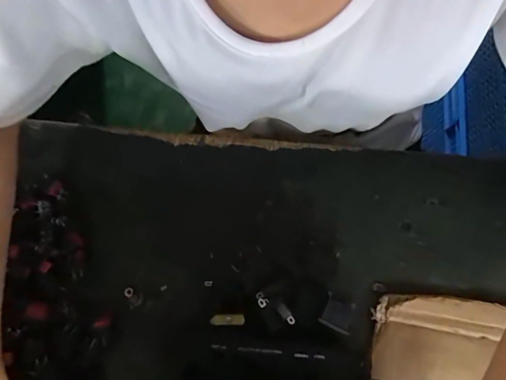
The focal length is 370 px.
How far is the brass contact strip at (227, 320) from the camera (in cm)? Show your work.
Edge pixels: (210, 319), (244, 319)
Real span ≈ 3.1 cm
Span in pixels = 244 - 210 = 34 px
Distance = focal length × real span / span in pixels = 370 × 3.1 / 34 = 33.7 cm
